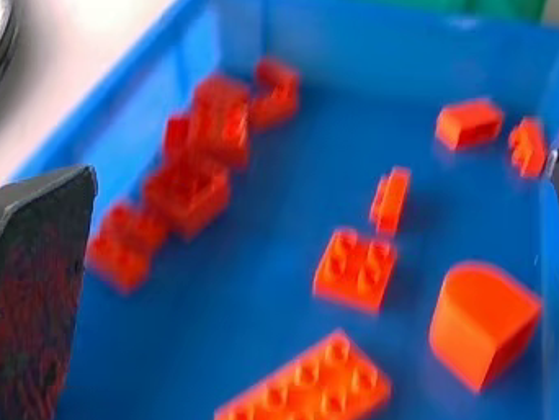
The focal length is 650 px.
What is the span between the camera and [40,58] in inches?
16.24

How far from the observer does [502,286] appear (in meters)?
0.240

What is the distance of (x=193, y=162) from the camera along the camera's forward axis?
30.2cm

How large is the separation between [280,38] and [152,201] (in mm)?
136

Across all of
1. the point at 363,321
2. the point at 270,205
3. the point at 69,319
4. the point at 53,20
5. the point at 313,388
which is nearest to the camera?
the point at 69,319

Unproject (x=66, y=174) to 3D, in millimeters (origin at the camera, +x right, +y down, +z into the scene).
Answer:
(-29, -5, 88)

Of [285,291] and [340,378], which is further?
[285,291]

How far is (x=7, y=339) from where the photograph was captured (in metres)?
0.068

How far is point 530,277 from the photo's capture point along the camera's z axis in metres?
0.280

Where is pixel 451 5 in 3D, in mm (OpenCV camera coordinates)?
(101, -120, 369)

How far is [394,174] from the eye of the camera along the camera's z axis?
303mm

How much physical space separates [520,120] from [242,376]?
21.0 centimetres

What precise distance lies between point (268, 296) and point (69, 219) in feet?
0.630

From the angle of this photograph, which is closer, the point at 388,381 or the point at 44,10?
the point at 388,381

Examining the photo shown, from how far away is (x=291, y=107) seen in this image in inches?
13.91

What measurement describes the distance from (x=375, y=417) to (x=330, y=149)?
0.147 m

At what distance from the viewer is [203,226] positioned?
301 millimetres

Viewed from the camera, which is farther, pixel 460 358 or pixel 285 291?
pixel 285 291

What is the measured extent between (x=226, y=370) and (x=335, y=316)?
4.9cm

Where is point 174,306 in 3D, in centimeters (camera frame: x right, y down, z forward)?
(-4.4, 4.0, 27.1)

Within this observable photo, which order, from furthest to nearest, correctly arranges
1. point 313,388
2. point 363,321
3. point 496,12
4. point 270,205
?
point 496,12, point 270,205, point 363,321, point 313,388

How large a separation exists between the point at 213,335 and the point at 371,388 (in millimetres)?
66

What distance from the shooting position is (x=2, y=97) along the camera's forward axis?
38.3 centimetres
